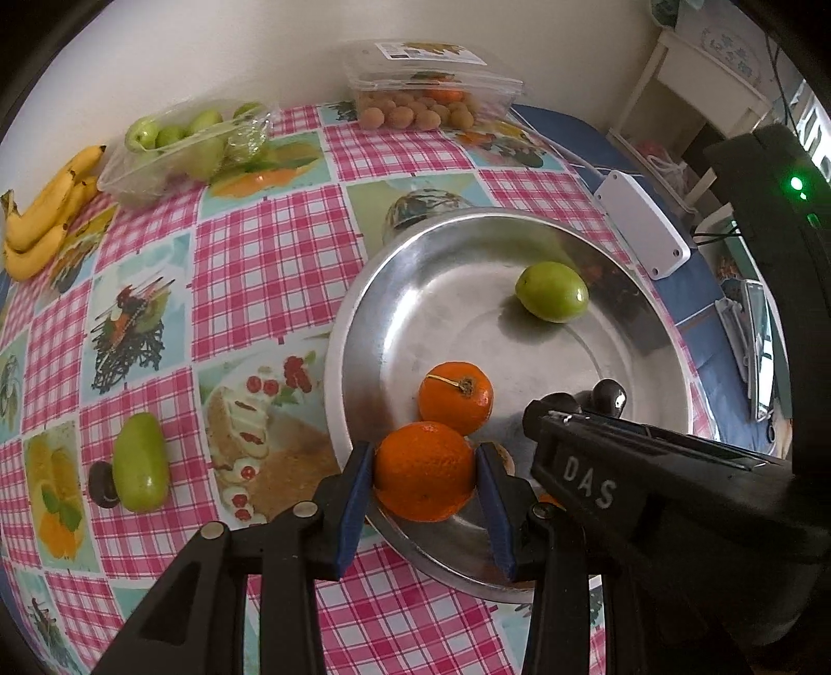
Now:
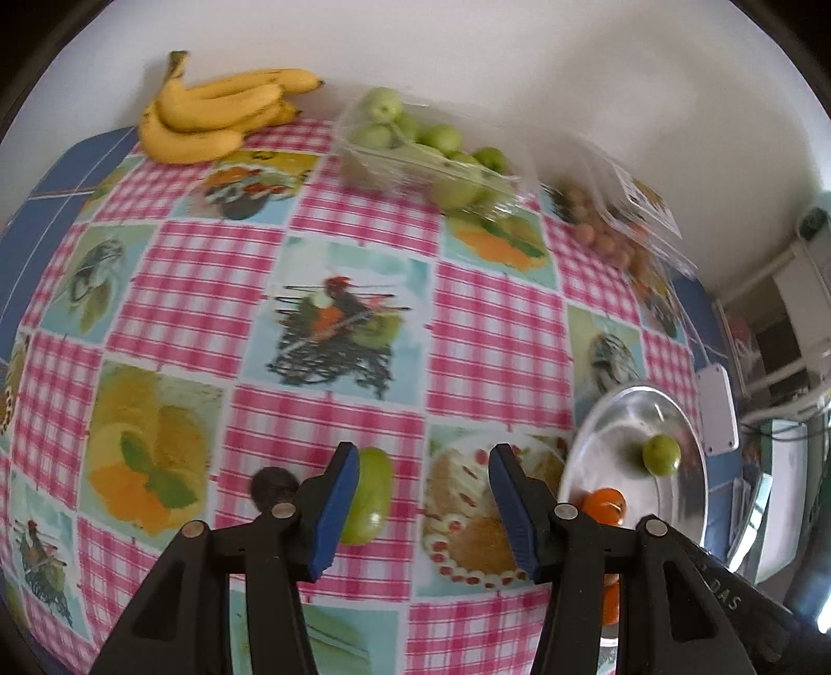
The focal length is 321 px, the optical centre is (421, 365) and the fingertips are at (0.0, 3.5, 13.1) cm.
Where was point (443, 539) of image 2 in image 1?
[240, 490]
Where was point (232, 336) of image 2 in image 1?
[73, 377]
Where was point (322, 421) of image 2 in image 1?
[125, 410]
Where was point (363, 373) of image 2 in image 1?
[144, 355]
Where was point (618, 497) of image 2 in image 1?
[464, 371]
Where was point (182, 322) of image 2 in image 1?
[50, 385]
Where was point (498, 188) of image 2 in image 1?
[223, 133]
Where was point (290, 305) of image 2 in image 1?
[98, 331]
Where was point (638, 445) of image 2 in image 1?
[512, 292]
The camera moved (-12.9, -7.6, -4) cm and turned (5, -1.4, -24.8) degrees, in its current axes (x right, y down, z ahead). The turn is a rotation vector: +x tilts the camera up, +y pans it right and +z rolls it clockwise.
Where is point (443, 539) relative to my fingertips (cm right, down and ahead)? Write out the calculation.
In image 1: (240, 490)
Lens distortion: too large to triangulate
Depth by eye ≈ 18.1 cm
Right of the camera ≈ 1.4 cm
Down from the camera ≈ 10.9 cm
From the fingertips = (right, down, depth) - fingertips = (1.4, 10.9, 18.1) - (0.0, 3.5, 13.1) = (1.4, 7.4, 5.0) cm
Between the fingers? no
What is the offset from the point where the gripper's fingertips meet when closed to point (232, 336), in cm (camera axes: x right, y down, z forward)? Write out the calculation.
In image 1: (73, 377)
Lens distortion: too large to triangulate
Depth by eye ≈ 18.6 cm
Right of the camera ≈ -12.6 cm
Down from the camera ≈ -2.0 cm
From the fingertips = (right, down, depth) - fingertips = (-12.6, -2.0, 18.6) - (0.0, 3.5, 13.1) = (-12.6, -5.5, 5.5) cm
Between the fingers? no
